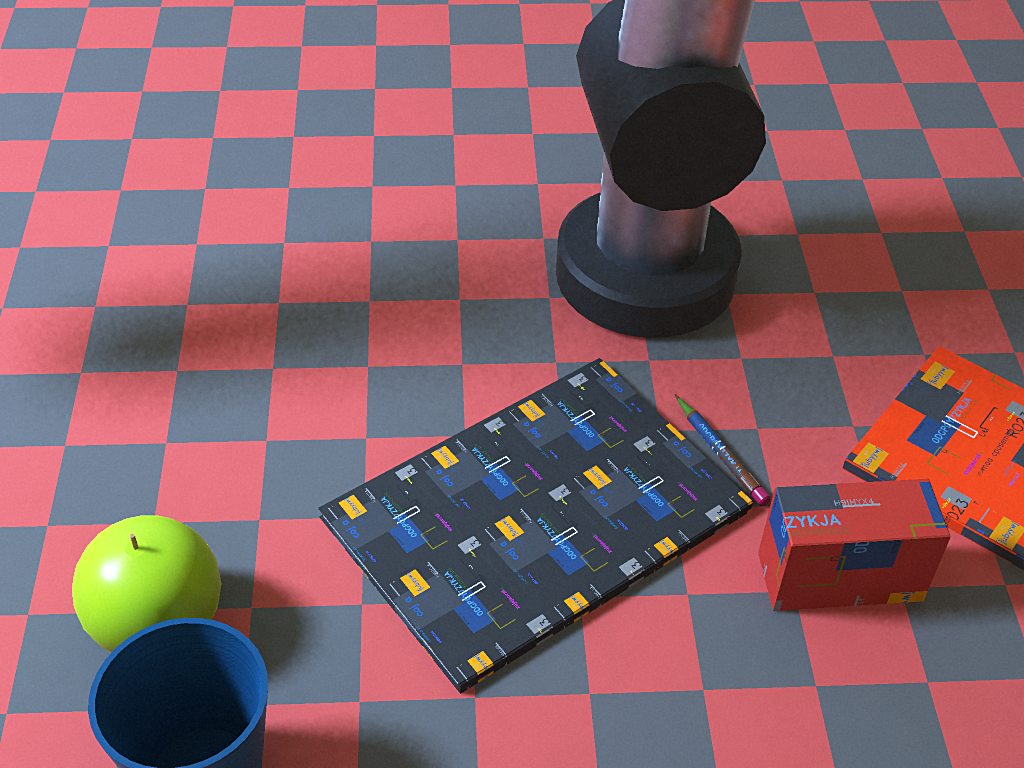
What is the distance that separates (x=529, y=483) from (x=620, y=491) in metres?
0.05

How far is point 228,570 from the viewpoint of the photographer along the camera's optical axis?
770mm

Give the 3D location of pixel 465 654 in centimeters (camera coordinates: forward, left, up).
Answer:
(72.7, 2.4, -14.2)

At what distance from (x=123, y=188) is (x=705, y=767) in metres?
0.58

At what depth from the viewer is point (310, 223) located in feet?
3.19

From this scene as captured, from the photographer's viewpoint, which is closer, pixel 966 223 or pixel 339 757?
pixel 339 757

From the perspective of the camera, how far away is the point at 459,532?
780 mm

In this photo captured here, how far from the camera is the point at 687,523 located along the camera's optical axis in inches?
31.04

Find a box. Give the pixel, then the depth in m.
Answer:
(852,544), 0.720 m

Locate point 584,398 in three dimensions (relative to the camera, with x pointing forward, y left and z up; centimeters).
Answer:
(85.2, -4.5, -0.9)

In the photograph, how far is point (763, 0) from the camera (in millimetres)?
1181

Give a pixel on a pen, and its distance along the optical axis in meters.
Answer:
[725, 454], 0.826 meters

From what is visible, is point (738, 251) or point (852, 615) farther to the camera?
point (738, 251)

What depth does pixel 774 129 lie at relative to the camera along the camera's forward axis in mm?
1057

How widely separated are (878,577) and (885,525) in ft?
0.12

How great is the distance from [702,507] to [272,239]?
1.187ft

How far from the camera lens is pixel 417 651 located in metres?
0.74

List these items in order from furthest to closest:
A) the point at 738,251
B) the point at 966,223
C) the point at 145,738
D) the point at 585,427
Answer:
the point at 966,223
the point at 738,251
the point at 585,427
the point at 145,738

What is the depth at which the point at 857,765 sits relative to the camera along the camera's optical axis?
2.292 feet
